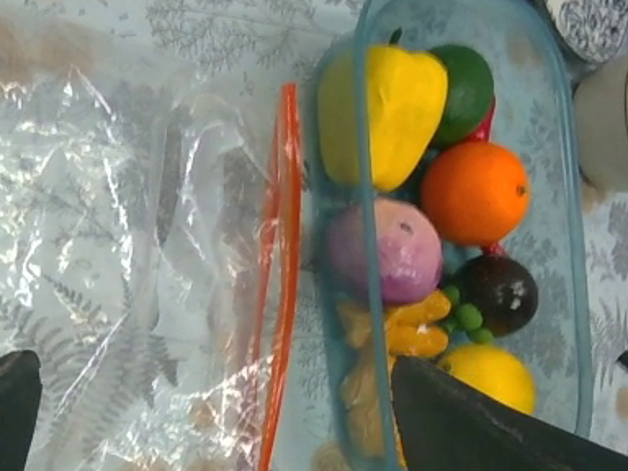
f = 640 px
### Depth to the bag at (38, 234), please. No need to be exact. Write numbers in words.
three hundred five millimetres

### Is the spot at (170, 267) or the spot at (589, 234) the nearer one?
the spot at (170, 267)

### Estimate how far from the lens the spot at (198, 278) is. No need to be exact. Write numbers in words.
three hundred seventy millimetres

